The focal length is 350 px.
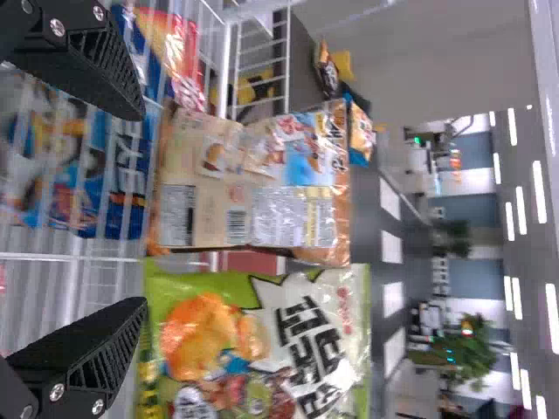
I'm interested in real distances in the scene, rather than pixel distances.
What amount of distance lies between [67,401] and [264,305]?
0.788 ft

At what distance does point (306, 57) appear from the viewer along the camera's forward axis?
1224 mm

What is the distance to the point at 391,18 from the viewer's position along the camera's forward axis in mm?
1328

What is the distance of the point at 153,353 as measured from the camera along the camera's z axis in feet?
0.98

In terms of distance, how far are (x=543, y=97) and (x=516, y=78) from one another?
155.6 cm

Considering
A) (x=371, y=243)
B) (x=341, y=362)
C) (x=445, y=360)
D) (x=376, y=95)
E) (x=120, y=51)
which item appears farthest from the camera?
(x=445, y=360)

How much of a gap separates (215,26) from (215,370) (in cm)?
43.7

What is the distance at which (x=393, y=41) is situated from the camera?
1.42 metres

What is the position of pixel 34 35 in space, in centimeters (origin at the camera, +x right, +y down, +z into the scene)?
(-7.0, -4.9, 9.7)

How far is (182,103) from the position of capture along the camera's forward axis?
41.4 centimetres

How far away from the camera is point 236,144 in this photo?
0.34 metres

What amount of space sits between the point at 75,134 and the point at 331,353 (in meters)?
0.35

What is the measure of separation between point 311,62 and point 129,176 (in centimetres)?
104.7

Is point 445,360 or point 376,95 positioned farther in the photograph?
point 445,360

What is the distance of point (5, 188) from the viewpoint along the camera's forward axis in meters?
0.39

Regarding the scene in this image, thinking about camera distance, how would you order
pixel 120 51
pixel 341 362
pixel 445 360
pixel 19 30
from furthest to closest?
pixel 445 360
pixel 341 362
pixel 120 51
pixel 19 30

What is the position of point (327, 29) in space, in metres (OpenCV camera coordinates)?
(0.187, -0.748, 1.431)

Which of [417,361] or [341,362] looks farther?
[417,361]

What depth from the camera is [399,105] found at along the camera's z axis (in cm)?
182.2

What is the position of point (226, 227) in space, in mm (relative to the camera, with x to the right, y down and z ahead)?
(-54, 19, 329)

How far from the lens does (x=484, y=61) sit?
4.753 ft

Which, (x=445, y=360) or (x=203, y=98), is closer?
(x=203, y=98)

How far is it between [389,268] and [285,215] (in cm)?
600.3
